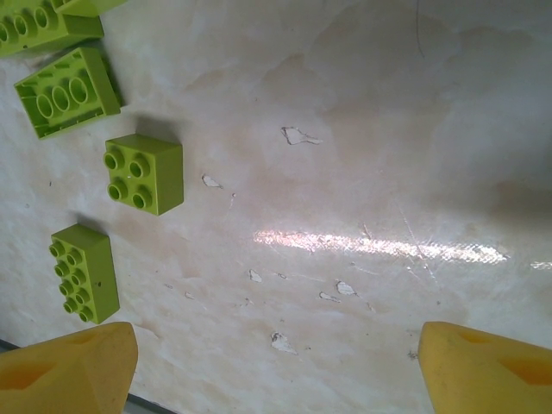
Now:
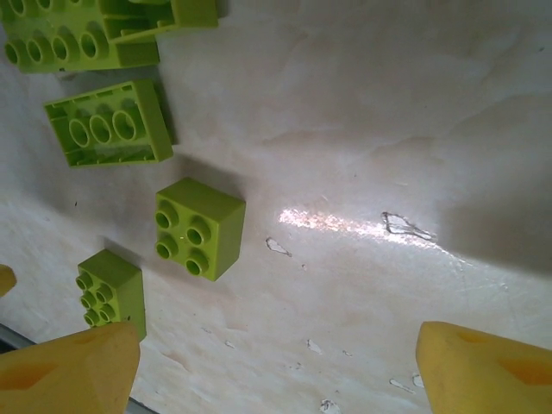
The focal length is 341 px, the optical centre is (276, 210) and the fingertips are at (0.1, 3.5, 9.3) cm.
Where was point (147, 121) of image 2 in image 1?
[94, 80]
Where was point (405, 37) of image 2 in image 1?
out of view
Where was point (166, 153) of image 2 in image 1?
[114, 109]
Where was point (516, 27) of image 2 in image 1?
out of view
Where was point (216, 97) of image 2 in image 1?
[148, 56]
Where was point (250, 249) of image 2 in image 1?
[191, 190]
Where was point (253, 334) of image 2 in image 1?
[205, 278]
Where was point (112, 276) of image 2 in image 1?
[81, 242]
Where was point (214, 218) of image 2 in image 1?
[151, 152]
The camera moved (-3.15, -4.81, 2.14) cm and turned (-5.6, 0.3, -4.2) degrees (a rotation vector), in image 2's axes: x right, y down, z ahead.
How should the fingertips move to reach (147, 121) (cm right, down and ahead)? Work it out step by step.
Same point in image 1: (94, 80)
Lens distortion: small
Corrected for the turn = (94, 80) rotated by (5.6, -0.3, 4.2) degrees = (95, 26)
Disparity in y = 26 - 121 = -95 px
Pixels from centre = 26 - 210 = -184 px
Depth = (focal length · move down - pixels from centre · move ahead) / disparity = (341 · (-4.81) - (-184) · 2.14) / (-95) = (-1640.21 - (-393.76)) / (-95) = -1246.45 / (-95) = 13.1 cm
Right of the camera = (x - centre x) · depth / focal length = (147 - 276) · 13.1 / 341 = -5.0 cm
Down from the camera = (y - centre y) · depth / focal length = (121 - 210) · 13.1 / 341 = -3.4 cm
Offset = (right, down, depth) - fingertips = (-5.0, -3.4, 13.1) - (0.1, 3.5, 9.3) = (-5.1, -6.9, 3.8) cm
Would the fingertips close on that exact spot? no
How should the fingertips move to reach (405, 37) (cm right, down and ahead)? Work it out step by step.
Same point in image 1: out of view, so can't triangulate
Estimated depth ≈ 9.1 cm
Right of the camera = (x - centre x) · depth / focal length = (405 - 276) · 9.1 / 341 = 3.4 cm
Down from the camera = (y - centre y) · depth / focal length = (37 - 210) · 9.1 / 341 = -4.6 cm
Offset = (right, down, depth) - fingertips = (3.4, -4.6, 9.1) - (0.1, 3.5, 9.3) = (3.3, -8.1, -0.2) cm
Would the fingertips close on that exact spot? no
